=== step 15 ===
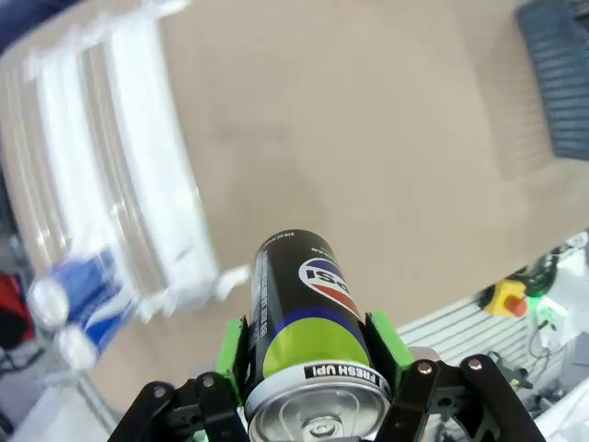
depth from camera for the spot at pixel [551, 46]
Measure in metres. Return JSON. {"estimate_m": 0.354}
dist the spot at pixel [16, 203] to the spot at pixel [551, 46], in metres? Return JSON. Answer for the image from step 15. {"estimate_m": 0.847}
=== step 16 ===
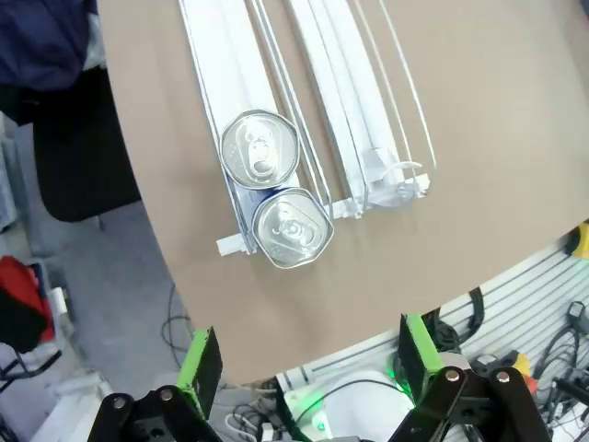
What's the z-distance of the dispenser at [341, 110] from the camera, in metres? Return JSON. {"estimate_m": 0.338}
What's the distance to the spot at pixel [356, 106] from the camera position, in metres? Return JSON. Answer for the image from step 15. {"estimate_m": 0.398}
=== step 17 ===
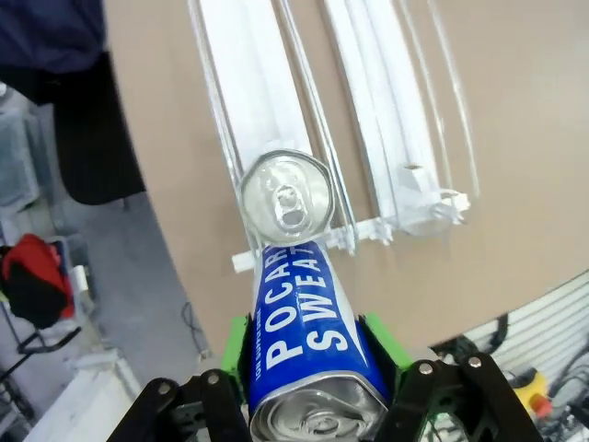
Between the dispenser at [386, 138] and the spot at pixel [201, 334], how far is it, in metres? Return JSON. {"estimate_m": 1.263}
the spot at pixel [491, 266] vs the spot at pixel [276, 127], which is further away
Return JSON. {"estimate": "spot at pixel [491, 266]"}
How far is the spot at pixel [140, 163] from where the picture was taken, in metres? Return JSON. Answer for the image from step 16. {"estimate_m": 0.320}
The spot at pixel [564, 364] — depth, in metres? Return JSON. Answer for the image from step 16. {"estimate_m": 0.657}
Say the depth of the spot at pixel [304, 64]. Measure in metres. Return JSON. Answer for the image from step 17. {"estimate_m": 0.281}
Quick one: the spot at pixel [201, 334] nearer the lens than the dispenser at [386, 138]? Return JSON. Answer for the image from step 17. {"estimate": false}
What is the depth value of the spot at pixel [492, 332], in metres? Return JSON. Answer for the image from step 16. {"estimate_m": 0.593}
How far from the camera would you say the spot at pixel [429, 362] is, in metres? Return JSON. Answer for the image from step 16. {"estimate_m": 0.105}
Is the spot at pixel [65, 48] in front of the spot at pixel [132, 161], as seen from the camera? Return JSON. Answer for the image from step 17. {"estimate": true}
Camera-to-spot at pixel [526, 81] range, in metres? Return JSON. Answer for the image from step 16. {"estimate_m": 0.375}
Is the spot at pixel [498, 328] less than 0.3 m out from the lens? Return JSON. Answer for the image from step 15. {"estimate": false}
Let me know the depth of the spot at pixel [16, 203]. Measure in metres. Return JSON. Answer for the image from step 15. {"estimate_m": 0.354}
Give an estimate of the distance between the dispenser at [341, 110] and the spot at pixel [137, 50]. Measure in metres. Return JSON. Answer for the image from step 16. {"estimate_m": 0.240}
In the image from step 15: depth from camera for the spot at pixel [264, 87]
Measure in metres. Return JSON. {"estimate_m": 0.378}
